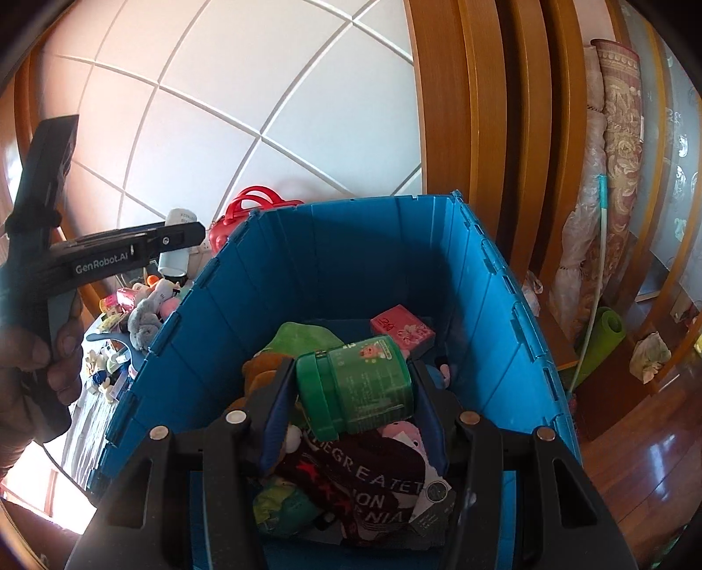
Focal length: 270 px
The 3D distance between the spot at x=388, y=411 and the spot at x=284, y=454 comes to 26.2 cm.
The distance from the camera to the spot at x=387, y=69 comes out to 51.4 cm.
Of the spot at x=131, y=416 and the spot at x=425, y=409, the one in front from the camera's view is the spot at x=425, y=409.
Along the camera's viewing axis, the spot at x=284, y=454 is 29.1 cm out.
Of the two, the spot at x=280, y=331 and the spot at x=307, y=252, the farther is the spot at x=307, y=252.
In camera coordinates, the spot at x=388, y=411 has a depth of 10.0 cm.
